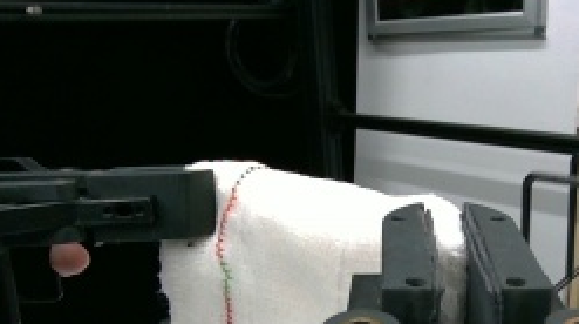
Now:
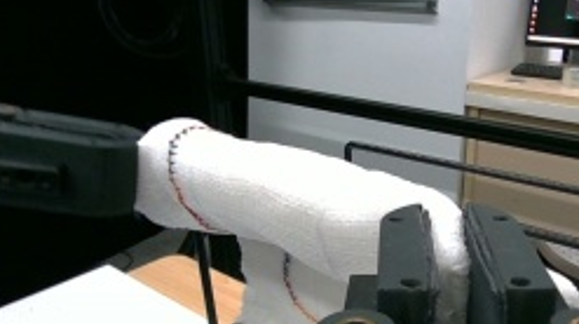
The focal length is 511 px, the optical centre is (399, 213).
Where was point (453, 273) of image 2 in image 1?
moved
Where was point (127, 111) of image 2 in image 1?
[248, 147]
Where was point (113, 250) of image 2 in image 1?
hidden
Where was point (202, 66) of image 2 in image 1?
[316, 103]
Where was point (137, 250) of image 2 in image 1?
hidden
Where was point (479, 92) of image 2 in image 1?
out of view
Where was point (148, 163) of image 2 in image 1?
moved
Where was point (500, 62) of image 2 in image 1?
out of view
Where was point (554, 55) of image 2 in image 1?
out of view
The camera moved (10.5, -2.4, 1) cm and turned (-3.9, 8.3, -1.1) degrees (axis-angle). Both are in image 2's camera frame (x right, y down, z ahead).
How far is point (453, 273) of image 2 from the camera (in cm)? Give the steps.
Match in image 1: it moved, so can't triangulate
Depth: about 9.2 cm
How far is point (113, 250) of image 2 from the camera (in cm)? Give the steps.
Match in image 1: hidden, so can't triangulate
Depth: about 171.0 cm
